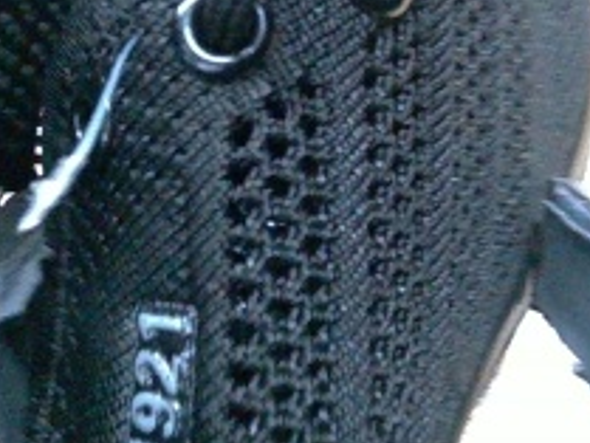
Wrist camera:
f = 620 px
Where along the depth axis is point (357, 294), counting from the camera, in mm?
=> Close to 78 mm.
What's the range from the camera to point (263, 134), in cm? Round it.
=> The camera is 7 cm from point (263, 134).
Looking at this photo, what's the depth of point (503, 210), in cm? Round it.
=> Around 9 cm.
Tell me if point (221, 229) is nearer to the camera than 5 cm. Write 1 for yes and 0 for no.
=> 0
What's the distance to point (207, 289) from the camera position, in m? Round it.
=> Somewhere near 0.07 m.
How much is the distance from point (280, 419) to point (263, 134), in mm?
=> That's roughly 34 mm.
